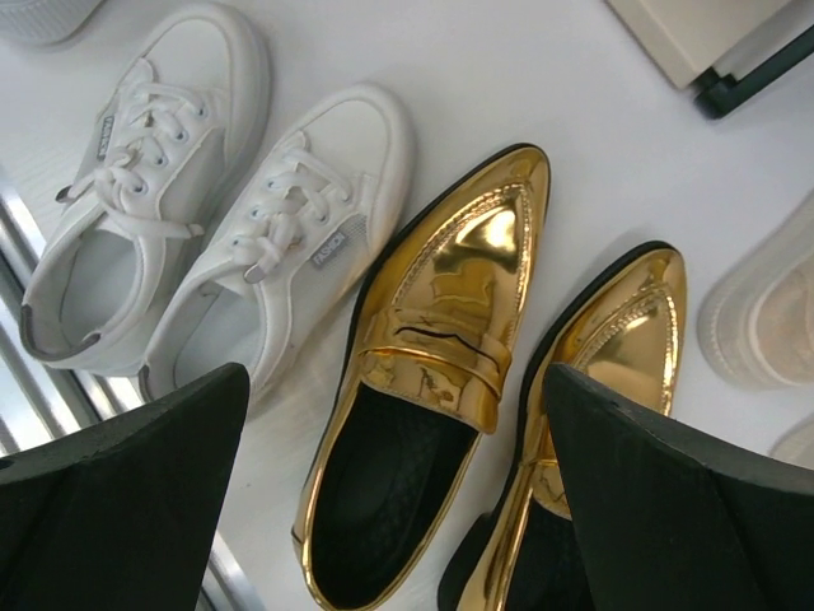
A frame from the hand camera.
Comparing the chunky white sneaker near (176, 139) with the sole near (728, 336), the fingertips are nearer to the chunky white sneaker.
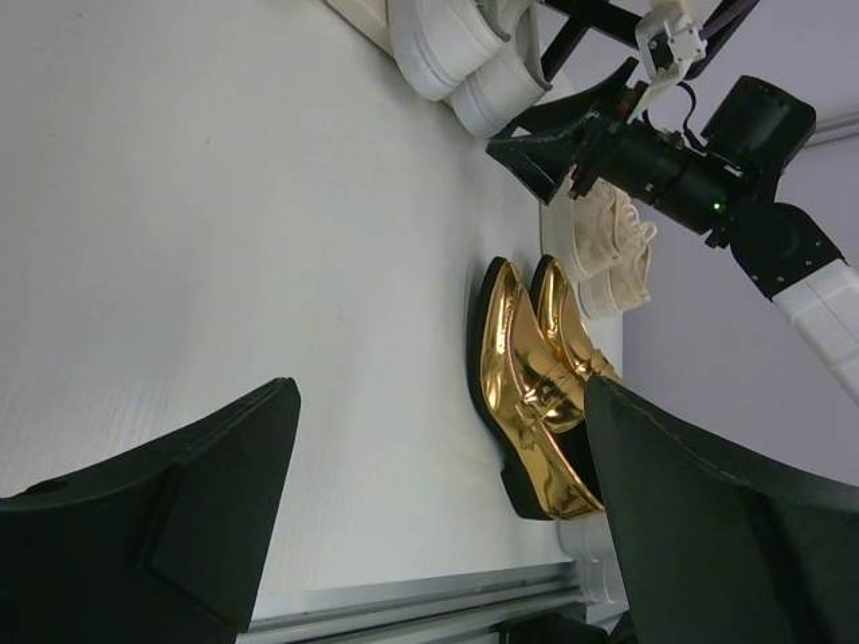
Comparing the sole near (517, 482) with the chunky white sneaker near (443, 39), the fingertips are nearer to the chunky white sneaker.
